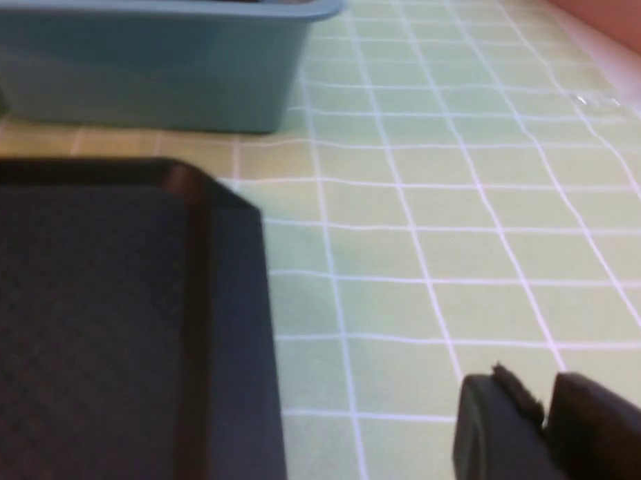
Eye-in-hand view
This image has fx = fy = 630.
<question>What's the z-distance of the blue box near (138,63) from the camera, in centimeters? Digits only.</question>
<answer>33.0</answer>
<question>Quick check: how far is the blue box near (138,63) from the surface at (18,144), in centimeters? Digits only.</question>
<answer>9.7</answer>
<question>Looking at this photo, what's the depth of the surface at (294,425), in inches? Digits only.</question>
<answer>9.3</answer>
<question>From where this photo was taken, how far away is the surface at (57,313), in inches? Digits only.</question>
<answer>10.6</answer>
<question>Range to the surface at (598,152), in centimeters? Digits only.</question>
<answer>38.9</answer>
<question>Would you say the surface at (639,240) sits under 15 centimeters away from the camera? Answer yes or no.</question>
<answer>no</answer>
